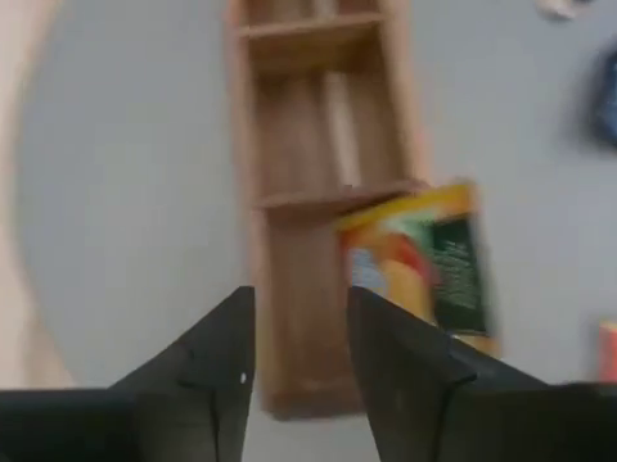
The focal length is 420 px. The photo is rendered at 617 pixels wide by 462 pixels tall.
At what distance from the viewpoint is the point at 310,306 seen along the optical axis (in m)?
0.205

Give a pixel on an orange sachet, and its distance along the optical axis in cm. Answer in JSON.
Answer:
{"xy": [418, 262], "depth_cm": 16.4}

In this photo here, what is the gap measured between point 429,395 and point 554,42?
0.245 m

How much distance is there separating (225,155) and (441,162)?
115 mm

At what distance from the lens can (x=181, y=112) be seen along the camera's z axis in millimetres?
226

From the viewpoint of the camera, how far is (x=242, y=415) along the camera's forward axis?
80 millimetres

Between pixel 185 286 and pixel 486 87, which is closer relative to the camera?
pixel 185 286

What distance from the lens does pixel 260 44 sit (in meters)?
0.185

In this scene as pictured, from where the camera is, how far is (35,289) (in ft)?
0.678

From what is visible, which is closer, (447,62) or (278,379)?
(278,379)

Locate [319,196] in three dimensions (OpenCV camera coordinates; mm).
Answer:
(4, -14, 170)

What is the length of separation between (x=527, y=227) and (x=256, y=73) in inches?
6.23

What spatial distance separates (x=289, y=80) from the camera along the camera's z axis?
215mm

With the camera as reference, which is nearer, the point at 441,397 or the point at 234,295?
the point at 441,397

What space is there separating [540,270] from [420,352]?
177 mm

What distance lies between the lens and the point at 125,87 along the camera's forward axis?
0.227m

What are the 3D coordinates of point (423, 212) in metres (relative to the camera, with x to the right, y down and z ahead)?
(0.043, -0.007, 0.164)

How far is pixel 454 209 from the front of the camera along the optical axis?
0.158 m
